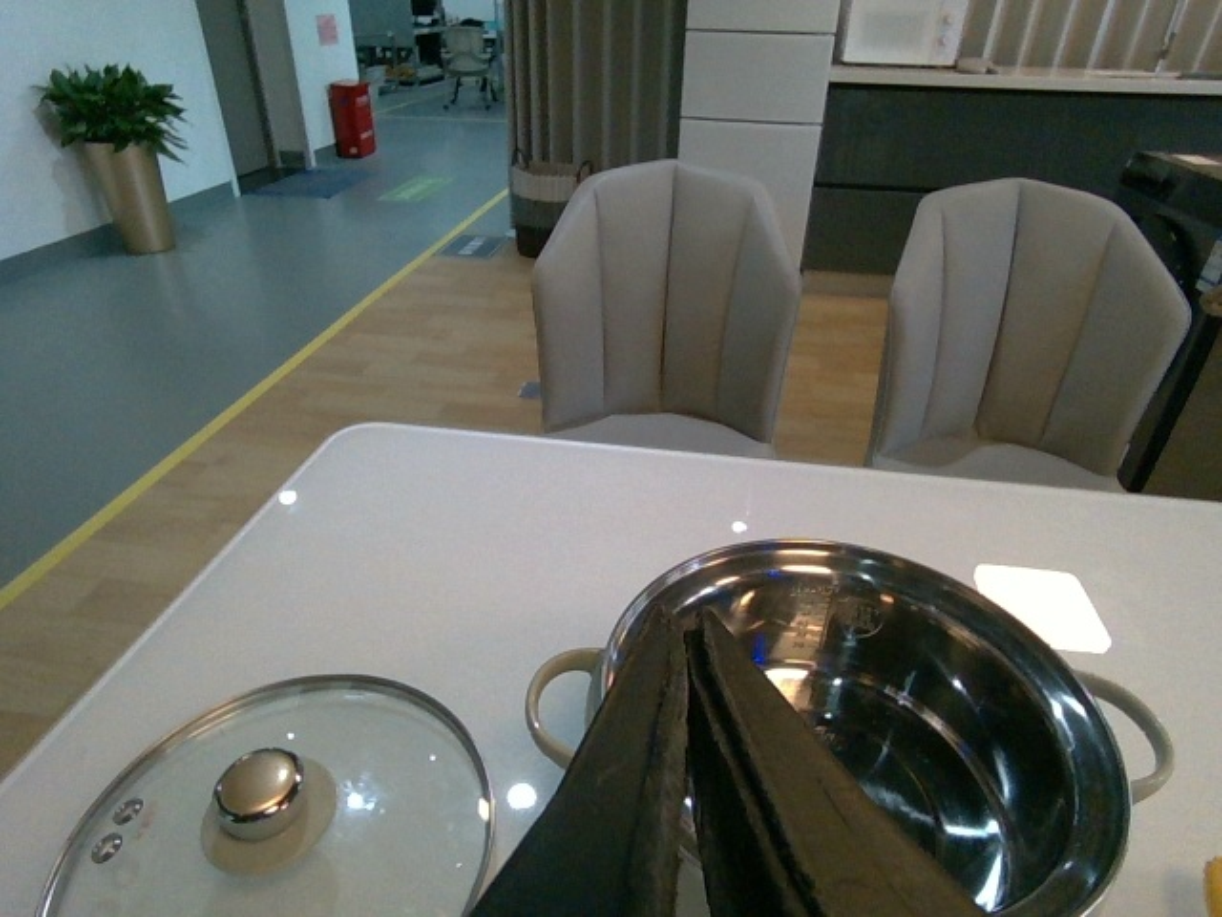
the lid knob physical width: 44 millimetres
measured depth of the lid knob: 396 millimetres
